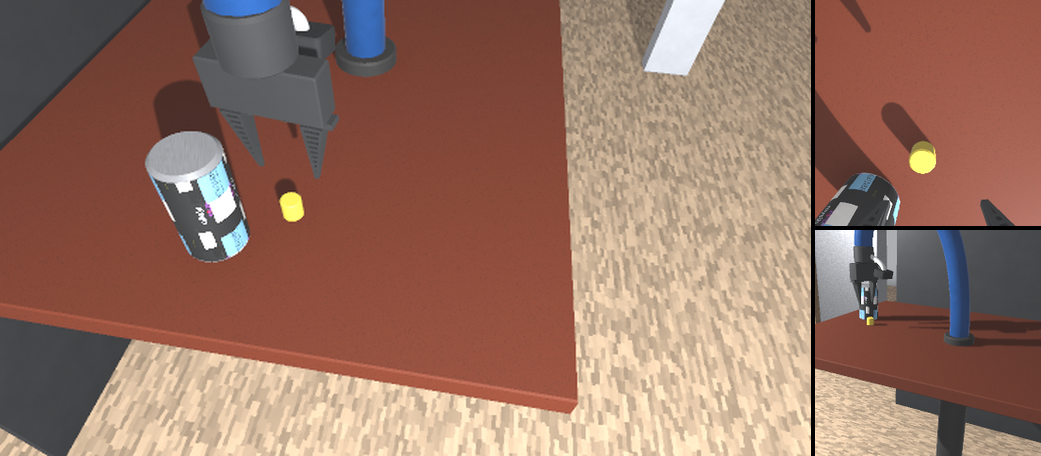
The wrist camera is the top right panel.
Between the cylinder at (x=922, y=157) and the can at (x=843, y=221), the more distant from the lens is the cylinder.
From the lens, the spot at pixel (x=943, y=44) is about 6.0 inches away.
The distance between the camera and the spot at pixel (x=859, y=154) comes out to 6.7 inches.
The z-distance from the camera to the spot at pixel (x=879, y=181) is 6.3 inches.
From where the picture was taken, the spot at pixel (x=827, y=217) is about 3.7 inches away.
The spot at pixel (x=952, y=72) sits 6.2 inches from the camera.
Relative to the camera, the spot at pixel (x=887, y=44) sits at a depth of 6.1 inches.
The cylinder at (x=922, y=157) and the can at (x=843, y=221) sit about 3.2 inches from each other.
